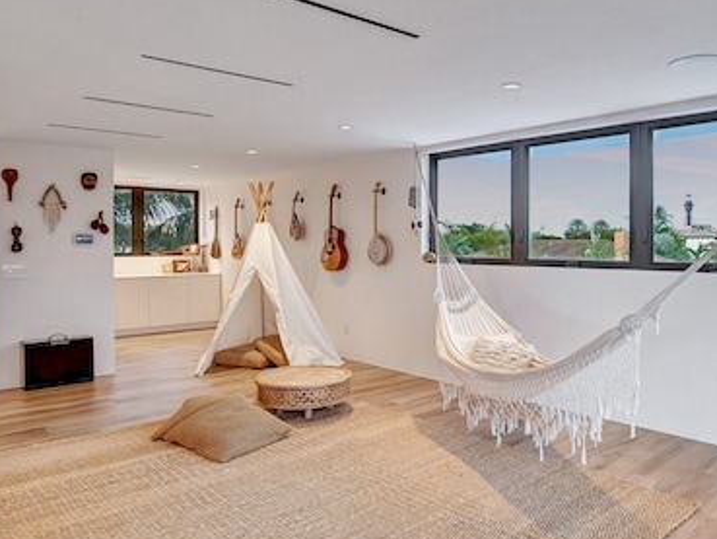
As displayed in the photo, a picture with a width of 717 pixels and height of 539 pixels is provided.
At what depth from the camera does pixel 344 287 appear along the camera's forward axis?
6.42 metres

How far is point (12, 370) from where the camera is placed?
5.60 metres

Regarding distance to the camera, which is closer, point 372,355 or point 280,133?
point 280,133

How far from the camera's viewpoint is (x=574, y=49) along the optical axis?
2.56 m

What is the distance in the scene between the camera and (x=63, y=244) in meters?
5.78

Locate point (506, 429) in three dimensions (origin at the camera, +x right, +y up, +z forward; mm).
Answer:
(931, -989, 3631)

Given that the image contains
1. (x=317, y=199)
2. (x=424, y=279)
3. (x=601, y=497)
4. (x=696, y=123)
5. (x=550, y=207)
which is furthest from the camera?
(x=317, y=199)

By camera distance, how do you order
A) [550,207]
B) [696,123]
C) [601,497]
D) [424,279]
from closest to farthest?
[601,497] < [696,123] < [550,207] < [424,279]

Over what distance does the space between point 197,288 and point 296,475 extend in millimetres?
5854

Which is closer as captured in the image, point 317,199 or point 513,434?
point 513,434

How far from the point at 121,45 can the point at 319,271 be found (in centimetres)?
419

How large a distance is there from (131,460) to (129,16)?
2.43 meters

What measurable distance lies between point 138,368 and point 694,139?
5401 mm

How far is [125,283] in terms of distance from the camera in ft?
26.7

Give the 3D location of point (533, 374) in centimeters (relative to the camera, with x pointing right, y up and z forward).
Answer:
(93, -55, 304)

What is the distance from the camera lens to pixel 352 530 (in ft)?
8.61

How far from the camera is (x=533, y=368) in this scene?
10.5ft

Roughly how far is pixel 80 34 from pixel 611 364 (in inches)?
110

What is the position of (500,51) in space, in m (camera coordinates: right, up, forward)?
(0.67, 1.02, 2.64)

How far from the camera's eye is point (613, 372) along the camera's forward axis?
2730 mm

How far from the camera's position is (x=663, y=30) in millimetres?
2262

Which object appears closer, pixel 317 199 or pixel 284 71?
pixel 284 71

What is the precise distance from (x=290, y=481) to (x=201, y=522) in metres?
0.52
